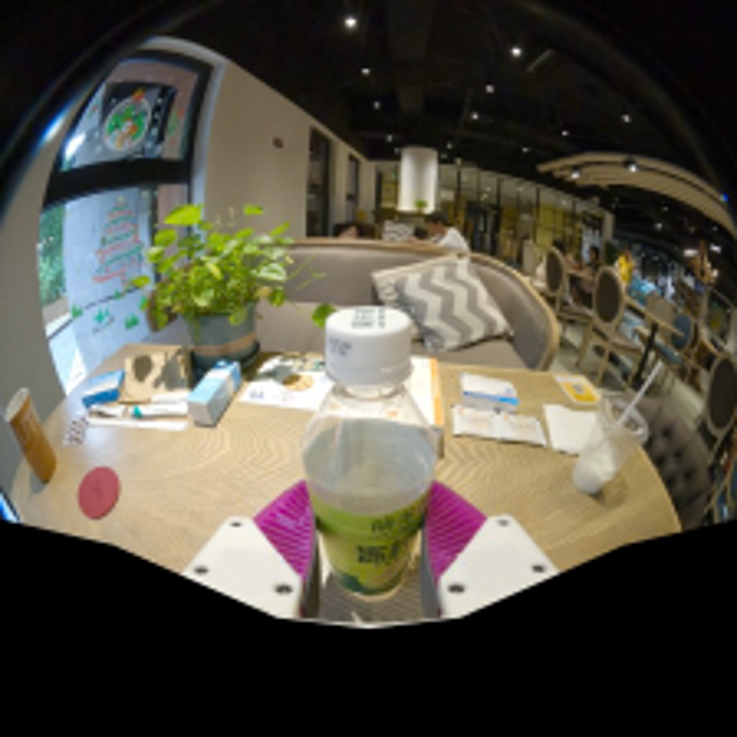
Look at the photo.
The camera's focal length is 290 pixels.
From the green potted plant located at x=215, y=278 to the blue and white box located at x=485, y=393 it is 0.441 m.
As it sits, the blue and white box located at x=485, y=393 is 0.024 m tall.
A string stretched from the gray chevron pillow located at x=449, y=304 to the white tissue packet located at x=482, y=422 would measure 0.825 m.
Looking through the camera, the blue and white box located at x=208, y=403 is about 0.336 m away.
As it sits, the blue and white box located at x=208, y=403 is 0.040 m tall.
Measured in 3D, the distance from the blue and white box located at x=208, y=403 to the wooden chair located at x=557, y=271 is 2.894 m.
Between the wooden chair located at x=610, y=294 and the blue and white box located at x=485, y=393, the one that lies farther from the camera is the wooden chair.
